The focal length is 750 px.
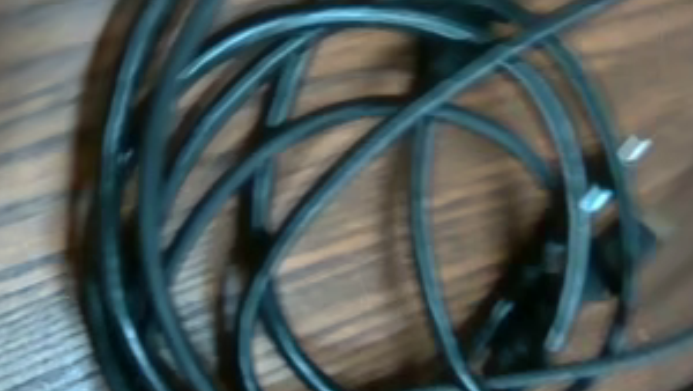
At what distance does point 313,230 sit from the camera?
0.519ft

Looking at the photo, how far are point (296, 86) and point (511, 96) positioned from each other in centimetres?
5.6

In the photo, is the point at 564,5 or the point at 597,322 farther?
the point at 597,322

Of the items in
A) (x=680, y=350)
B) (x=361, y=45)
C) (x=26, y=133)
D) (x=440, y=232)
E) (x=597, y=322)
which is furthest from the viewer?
(x=680, y=350)

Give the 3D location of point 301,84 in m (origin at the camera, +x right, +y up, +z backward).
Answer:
(-0.009, 0.021, -0.147)

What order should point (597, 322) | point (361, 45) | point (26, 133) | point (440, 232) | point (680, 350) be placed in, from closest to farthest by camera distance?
point (26, 133), point (361, 45), point (440, 232), point (597, 322), point (680, 350)

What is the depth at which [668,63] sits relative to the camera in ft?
0.653

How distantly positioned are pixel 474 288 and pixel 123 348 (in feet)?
0.292

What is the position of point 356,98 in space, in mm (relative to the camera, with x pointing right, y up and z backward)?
(2, 19, -154)

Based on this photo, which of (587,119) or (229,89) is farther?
(587,119)

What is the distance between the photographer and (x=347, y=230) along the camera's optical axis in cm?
16.3

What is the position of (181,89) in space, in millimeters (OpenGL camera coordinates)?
(-29, 18, -132)

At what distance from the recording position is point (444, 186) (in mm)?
174

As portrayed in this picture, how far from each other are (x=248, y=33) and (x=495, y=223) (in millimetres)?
80

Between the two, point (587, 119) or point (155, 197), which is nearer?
point (155, 197)

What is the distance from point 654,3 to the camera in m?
0.191

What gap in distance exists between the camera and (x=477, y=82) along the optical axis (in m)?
0.170

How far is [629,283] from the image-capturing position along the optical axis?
0.649 feet

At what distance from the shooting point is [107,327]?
0.449 feet

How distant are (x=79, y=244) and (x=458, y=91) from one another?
80 mm

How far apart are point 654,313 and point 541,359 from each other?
0.057m

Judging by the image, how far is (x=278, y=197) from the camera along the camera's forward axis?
152mm
